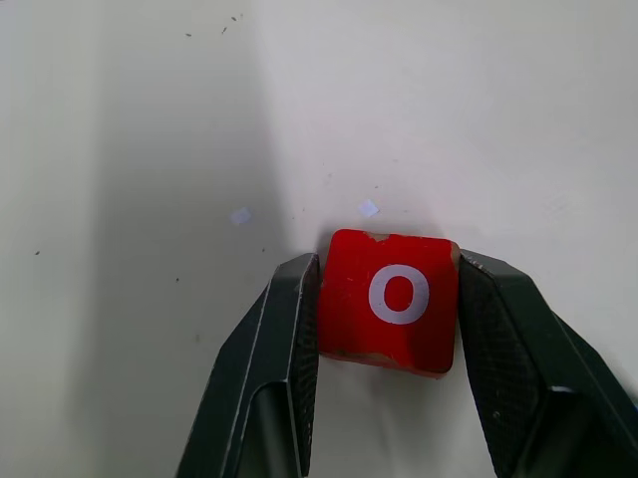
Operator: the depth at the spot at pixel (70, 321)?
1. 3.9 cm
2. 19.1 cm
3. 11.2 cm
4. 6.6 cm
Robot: 3
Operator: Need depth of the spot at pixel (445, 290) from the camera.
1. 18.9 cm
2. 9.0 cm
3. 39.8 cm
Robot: 2
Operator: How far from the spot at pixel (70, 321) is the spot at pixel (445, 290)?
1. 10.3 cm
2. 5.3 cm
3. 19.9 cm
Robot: 1
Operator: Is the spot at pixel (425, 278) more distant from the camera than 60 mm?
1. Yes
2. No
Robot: 1
